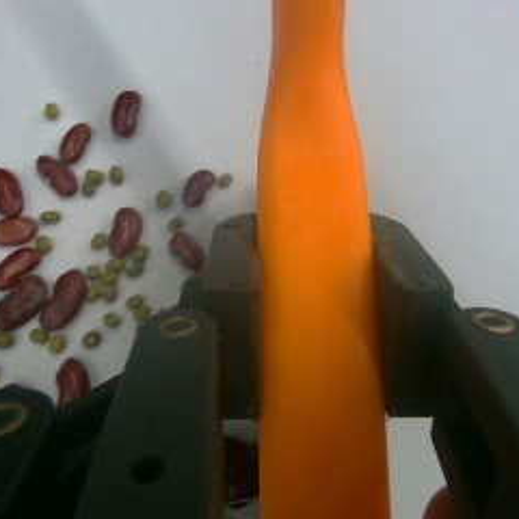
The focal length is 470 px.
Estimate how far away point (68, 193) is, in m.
0.144
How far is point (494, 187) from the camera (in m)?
0.201
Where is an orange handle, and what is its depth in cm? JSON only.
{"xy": [321, 416], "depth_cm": 7.6}
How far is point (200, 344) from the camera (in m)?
0.068
